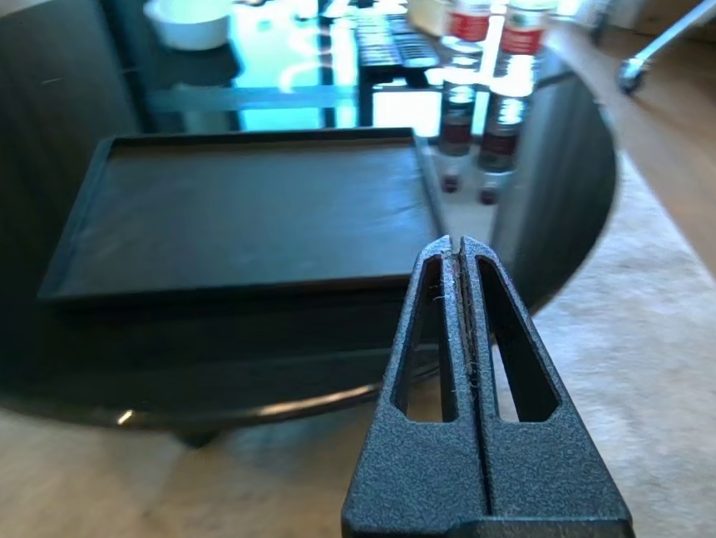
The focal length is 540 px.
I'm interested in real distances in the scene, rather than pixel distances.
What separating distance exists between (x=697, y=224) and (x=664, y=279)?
0.23 m

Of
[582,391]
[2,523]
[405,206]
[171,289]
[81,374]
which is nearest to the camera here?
[81,374]

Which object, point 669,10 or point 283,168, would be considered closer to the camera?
point 283,168

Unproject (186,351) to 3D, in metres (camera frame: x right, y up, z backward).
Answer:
(-0.137, -0.068, -0.455)

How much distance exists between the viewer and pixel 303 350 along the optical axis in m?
0.45

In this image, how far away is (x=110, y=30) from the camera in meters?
0.89

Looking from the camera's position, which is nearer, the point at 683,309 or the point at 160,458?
the point at 160,458

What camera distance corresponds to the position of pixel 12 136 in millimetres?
667

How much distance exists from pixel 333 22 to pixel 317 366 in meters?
0.67

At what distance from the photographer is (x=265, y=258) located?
515 millimetres

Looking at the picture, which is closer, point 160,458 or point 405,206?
point 405,206

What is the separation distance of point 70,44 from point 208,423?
687mm

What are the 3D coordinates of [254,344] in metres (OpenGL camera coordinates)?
(-0.084, -0.063, -0.459)

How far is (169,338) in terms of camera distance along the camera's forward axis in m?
0.47

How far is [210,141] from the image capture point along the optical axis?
0.64 metres

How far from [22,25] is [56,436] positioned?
2.048 feet

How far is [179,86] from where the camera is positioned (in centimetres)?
75.9

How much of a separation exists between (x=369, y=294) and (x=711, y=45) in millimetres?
2148

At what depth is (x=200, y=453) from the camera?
848 mm

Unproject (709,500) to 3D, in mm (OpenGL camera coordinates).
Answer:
(539, -355, -776)

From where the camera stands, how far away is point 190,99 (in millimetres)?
735

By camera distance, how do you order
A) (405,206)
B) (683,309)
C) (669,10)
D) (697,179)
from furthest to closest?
(669,10) → (697,179) → (683,309) → (405,206)

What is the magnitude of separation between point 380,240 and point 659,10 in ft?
7.16
